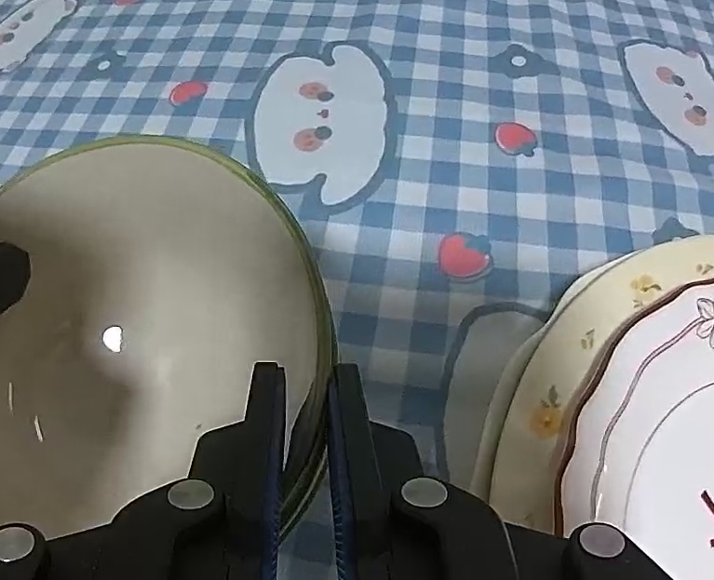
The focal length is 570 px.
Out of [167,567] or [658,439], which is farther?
[658,439]

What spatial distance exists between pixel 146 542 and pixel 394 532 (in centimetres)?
3.4

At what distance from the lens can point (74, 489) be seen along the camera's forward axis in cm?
14.6

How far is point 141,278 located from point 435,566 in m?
0.125

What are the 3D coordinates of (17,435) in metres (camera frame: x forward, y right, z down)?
(0.145, -0.099, 0.046)

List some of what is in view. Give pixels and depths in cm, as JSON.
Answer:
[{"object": "cream floral plate", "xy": [624, 296], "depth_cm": 19.1}, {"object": "table", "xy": [493, 45], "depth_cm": 31.7}]

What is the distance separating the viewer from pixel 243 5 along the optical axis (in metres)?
0.348

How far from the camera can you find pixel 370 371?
0.745 feet

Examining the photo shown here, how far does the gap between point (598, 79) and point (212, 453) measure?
0.309 meters

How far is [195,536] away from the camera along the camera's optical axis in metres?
0.071

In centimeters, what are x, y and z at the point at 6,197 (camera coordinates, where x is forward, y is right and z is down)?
(14.2, -10.1, -2.5)

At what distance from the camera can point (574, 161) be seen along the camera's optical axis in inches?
10.73

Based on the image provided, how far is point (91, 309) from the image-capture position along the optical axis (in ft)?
0.533

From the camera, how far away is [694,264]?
0.639 feet

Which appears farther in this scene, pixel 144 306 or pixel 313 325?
pixel 144 306

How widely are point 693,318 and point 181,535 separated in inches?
7.17

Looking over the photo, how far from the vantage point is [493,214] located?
260 millimetres

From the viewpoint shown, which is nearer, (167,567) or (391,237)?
(167,567)
